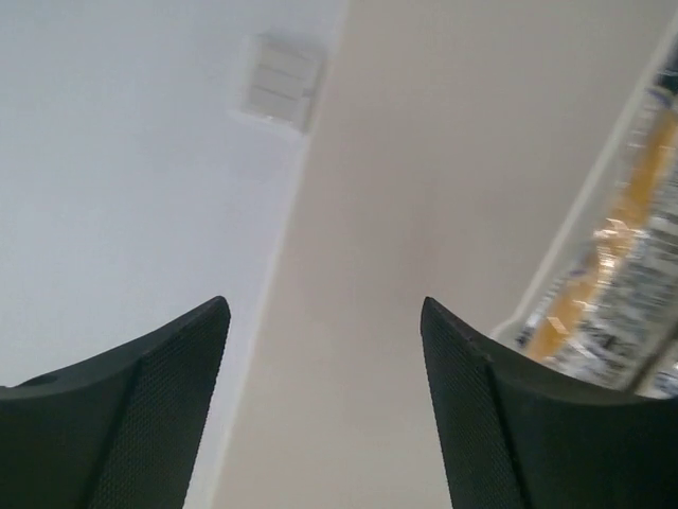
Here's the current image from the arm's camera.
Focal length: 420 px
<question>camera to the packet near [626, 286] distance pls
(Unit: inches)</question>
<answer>Roughly 6.9 inches.</answer>
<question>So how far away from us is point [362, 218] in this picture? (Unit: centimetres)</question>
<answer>Roughly 42.3 centimetres.</answer>
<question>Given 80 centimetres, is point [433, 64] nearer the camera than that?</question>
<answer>Yes.</answer>
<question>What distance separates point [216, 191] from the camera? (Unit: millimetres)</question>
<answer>Roughly 462 millimetres.</answer>
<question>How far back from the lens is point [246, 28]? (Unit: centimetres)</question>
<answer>Roughly 44.6 centimetres.</answer>
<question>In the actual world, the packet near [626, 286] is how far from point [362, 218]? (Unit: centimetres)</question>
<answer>Roughly 27.1 centimetres.</answer>
